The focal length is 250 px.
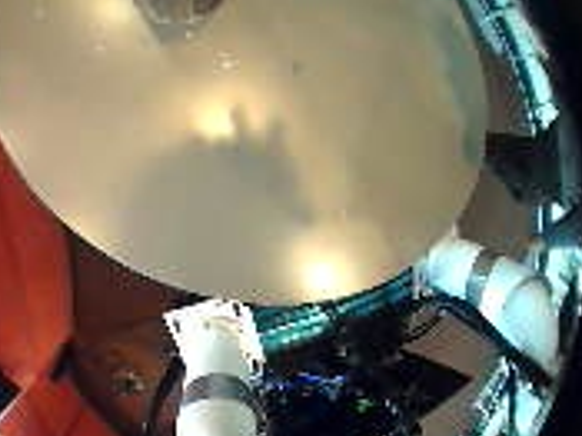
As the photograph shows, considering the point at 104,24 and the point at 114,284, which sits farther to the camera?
the point at 114,284

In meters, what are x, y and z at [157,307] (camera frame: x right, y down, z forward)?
(-0.538, 0.405, 0.944)

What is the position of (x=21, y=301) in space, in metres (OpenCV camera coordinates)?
(-0.801, 0.287, 0.435)

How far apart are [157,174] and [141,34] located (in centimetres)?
18.0

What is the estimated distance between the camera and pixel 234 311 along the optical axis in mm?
383

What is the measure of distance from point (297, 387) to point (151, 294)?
0.751 m

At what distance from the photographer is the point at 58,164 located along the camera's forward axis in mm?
210

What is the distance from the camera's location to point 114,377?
94.4cm

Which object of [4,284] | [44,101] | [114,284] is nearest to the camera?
[44,101]

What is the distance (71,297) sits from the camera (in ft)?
2.526

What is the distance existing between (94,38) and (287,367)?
623 mm

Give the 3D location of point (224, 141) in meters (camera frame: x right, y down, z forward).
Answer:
(-0.070, -0.088, 0.280)

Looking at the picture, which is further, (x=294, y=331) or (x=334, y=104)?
(x=294, y=331)

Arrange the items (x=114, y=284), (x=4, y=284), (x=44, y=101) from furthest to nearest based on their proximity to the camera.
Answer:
(x=114, y=284) → (x=4, y=284) → (x=44, y=101)

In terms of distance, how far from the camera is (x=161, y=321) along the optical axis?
37.80 inches

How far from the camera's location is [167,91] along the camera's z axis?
249 millimetres

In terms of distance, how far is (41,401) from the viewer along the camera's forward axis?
567 millimetres

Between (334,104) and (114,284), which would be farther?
(114,284)

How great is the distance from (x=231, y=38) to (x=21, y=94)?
11.48 inches

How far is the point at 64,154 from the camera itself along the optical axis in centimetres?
21.2

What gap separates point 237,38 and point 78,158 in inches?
9.81

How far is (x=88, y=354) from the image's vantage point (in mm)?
874

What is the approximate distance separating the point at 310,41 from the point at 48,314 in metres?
1.129
